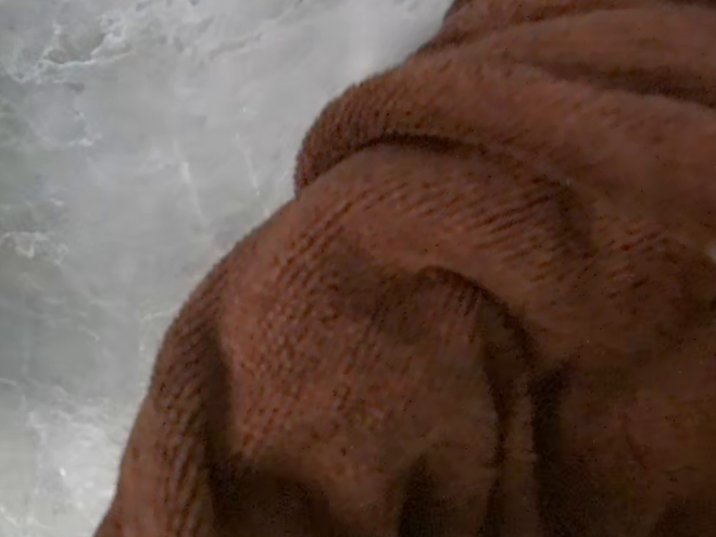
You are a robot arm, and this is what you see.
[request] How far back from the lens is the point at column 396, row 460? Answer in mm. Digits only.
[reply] 93
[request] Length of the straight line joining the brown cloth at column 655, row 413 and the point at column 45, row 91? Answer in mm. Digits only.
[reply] 149
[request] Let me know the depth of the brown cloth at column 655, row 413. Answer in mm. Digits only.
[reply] 104
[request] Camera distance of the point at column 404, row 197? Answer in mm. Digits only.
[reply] 101
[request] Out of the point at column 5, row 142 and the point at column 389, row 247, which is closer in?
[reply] point at column 389, row 247
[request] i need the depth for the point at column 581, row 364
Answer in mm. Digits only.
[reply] 106
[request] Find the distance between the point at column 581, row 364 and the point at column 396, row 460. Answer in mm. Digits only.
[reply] 30
